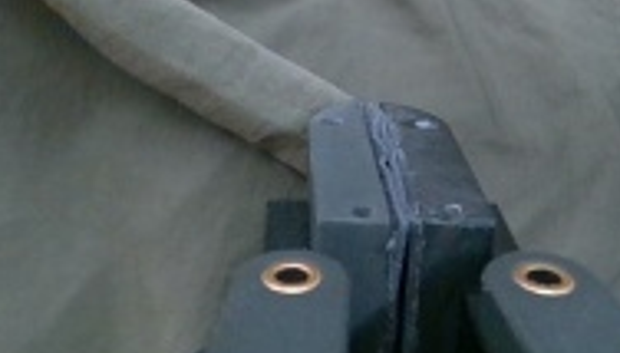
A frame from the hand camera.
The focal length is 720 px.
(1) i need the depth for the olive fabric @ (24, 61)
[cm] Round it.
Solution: ~25 cm
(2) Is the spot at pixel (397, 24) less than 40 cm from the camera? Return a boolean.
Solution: True
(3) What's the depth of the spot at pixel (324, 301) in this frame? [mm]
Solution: ~73 mm
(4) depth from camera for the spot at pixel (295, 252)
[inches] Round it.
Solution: ~3 in
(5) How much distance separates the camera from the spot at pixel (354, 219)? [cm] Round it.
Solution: ~8 cm
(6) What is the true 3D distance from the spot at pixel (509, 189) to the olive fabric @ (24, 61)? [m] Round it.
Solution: ~0.17 m
